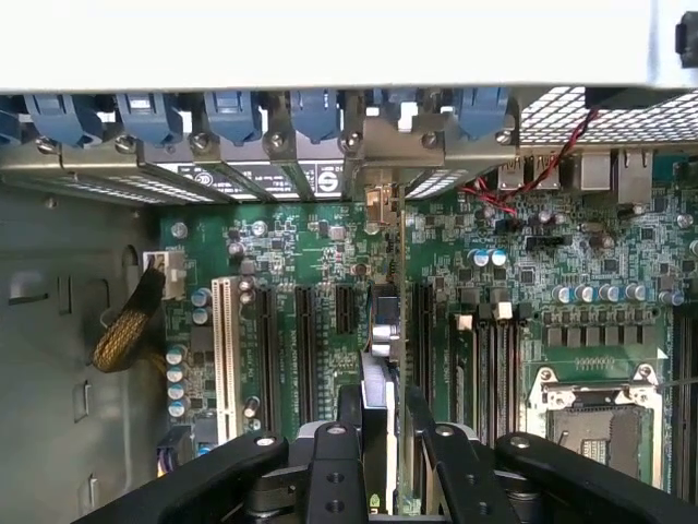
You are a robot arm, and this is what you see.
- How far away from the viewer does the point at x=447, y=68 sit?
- About 74 mm.
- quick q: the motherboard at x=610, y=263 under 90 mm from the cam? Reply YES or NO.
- NO.
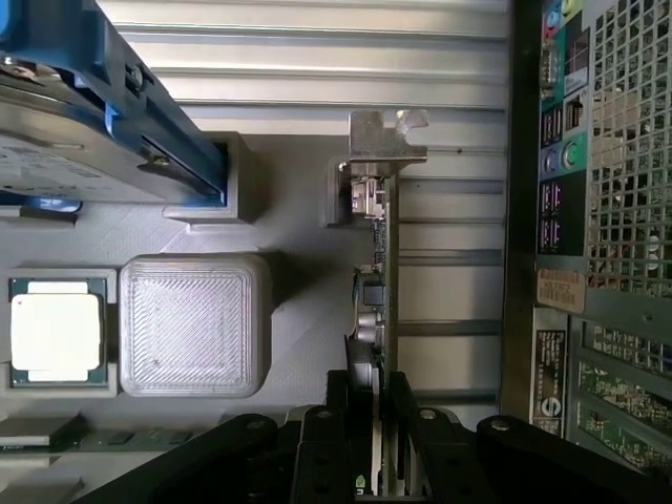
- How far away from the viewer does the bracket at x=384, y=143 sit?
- About 127 mm.
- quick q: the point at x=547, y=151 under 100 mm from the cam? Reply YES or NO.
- NO.
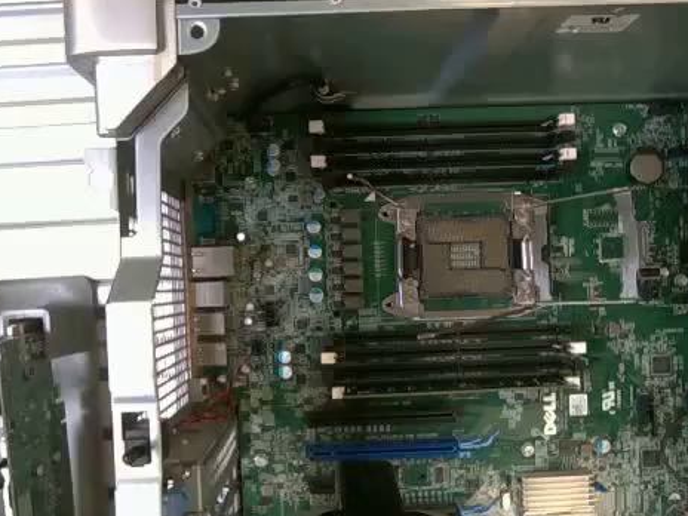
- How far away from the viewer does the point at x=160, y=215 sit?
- About 221 mm.
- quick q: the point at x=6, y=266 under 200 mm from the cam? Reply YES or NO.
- NO.
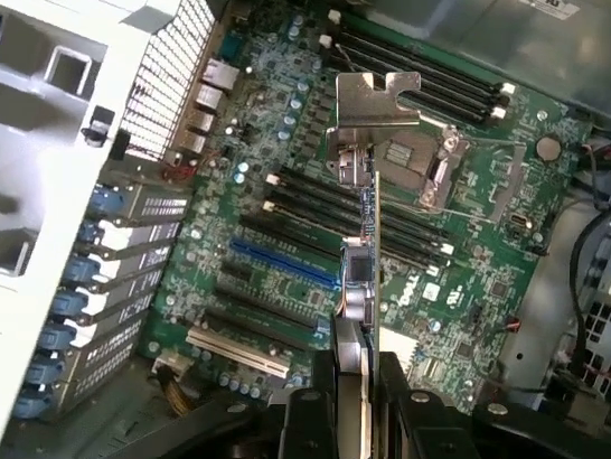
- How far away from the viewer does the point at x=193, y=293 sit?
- About 366 mm.
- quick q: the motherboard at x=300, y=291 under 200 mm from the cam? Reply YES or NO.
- NO.
